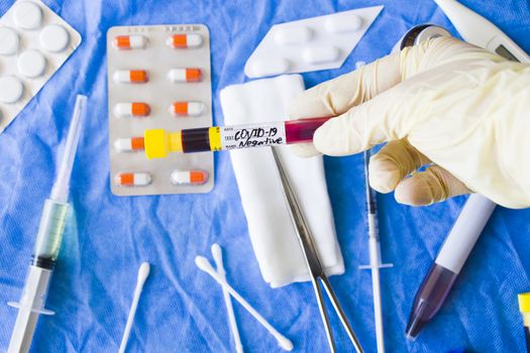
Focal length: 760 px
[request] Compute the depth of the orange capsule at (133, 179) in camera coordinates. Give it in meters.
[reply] approx. 0.399 meters
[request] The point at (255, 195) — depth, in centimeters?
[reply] approx. 38.9 centimeters
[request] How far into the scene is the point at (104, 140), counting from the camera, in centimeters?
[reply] approx. 40.4 centimeters
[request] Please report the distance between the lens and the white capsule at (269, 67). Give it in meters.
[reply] approx. 0.404 meters
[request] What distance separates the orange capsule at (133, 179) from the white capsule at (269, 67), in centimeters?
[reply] approx. 9.2 centimeters
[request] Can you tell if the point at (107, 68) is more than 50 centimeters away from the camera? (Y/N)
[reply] N
